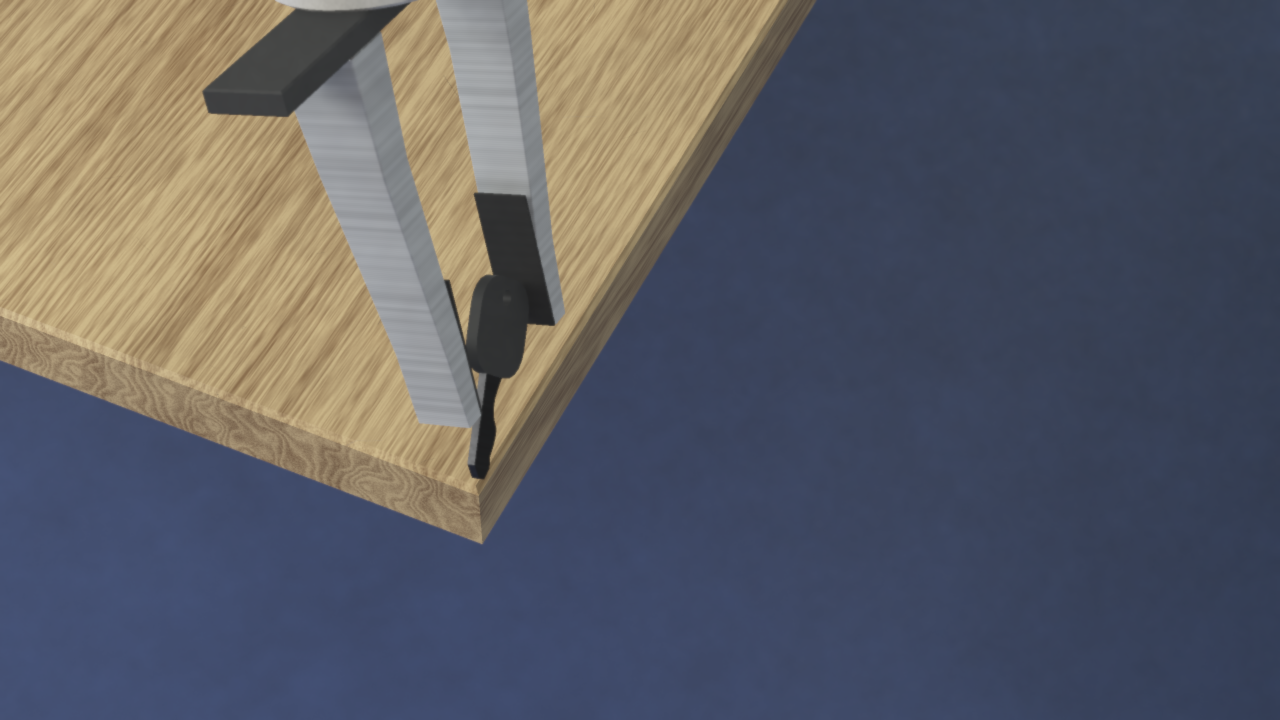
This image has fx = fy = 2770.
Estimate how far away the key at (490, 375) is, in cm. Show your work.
Real size ≈ 5.0 cm
Opposite edges: (477, 478), (504, 276)
Size in pixels = √((504 - 477)² + (478 - 276)²) = 204 px
Depth = focal length · real size / size in pixels = 2770 · 5.0 / 204 = 67.9 cm
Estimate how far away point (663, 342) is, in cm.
176.8
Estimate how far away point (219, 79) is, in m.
0.58
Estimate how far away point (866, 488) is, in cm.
169.3
